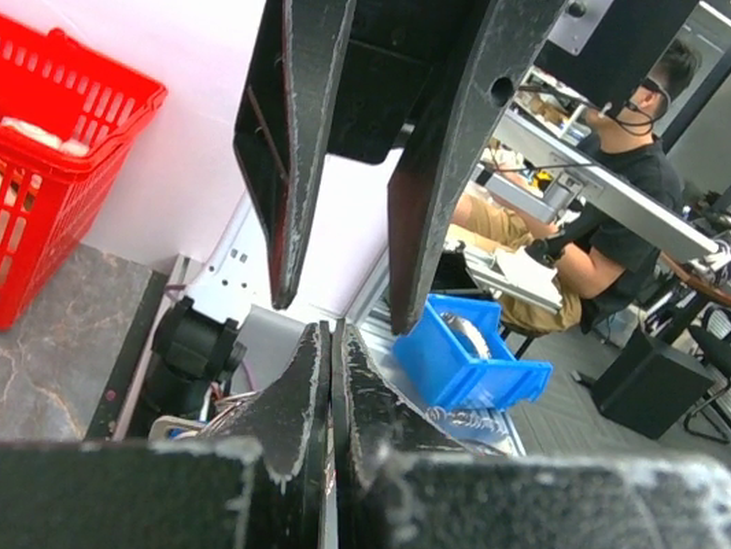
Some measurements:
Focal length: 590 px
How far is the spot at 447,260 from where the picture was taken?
about 116.4 cm

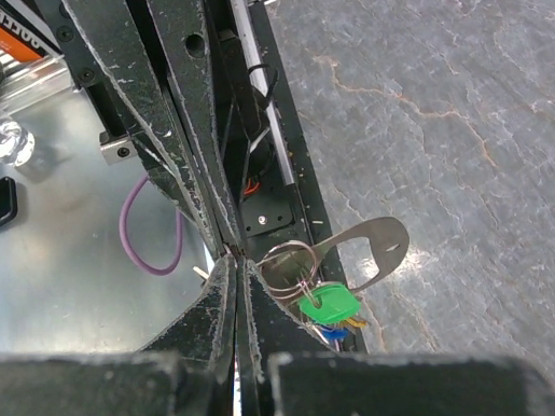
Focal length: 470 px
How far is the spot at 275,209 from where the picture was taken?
about 55.1 cm

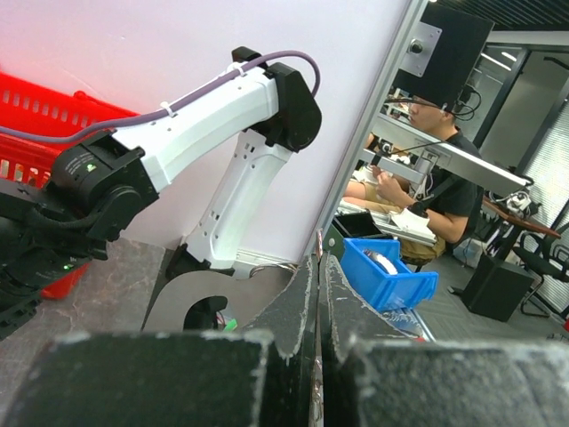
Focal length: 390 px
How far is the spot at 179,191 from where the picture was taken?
about 83.5 cm

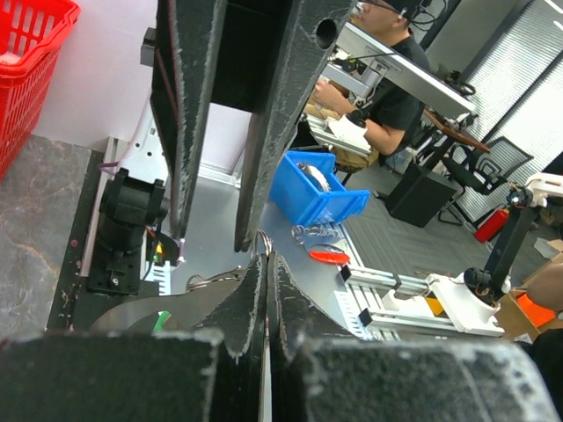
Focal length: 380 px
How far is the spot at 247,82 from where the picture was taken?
about 16.9 cm

